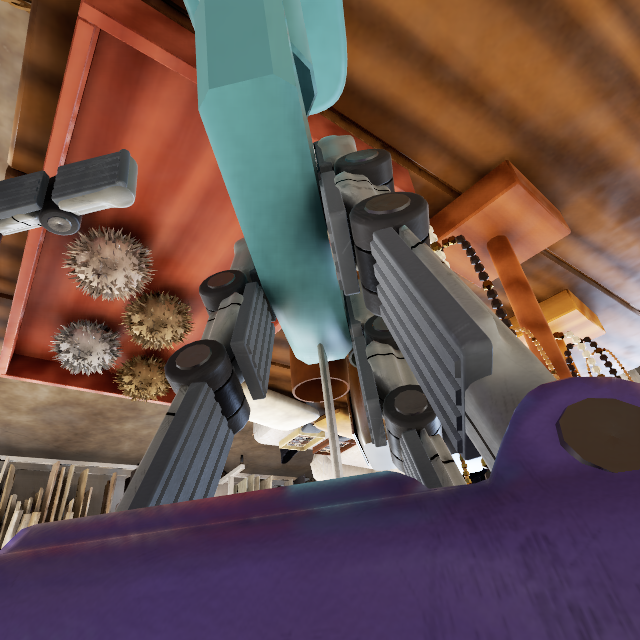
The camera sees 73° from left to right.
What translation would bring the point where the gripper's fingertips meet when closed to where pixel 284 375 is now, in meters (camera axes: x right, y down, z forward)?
(-0.054, 0.107, 0.573)

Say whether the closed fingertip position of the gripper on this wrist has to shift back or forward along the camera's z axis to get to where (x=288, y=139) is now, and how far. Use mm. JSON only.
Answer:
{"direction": "back", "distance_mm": 48}

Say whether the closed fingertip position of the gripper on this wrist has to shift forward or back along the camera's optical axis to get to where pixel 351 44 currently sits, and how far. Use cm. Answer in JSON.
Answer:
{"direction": "forward", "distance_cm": 16.4}

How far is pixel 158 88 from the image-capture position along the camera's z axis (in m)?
0.314

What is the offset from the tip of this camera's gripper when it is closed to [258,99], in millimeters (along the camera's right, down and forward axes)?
(-8, -32, -54)

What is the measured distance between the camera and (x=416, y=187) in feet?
1.383

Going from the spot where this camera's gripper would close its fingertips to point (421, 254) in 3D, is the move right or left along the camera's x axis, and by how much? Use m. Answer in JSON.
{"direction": "right", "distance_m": 0.021}

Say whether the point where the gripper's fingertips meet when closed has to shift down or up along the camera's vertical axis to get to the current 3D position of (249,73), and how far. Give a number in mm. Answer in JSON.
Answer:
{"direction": "up", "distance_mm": 37}

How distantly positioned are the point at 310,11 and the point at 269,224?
5.74 inches

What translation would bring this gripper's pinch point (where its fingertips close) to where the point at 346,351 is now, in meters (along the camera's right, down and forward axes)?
(0.015, 0.027, 0.016)

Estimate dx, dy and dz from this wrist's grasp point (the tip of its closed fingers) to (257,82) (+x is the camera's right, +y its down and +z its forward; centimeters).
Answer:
(-0.8, -3.5, -5.6)

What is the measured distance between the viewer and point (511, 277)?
409mm

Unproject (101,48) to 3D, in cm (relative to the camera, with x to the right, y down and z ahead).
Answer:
(-14.6, -18.2, 29.0)

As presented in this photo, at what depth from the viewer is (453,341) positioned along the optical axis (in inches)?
1.93

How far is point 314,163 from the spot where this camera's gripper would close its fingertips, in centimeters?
4.0

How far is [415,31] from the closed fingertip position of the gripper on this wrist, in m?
0.259

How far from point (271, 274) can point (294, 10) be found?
0.239 ft

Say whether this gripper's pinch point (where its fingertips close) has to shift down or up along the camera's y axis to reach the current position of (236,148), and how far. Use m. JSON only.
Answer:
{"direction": "up", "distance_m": 0.024}

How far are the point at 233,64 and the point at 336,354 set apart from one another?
0.327 feet

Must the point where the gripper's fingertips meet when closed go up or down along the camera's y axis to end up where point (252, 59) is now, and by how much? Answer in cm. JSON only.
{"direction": "up", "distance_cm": 4.1}
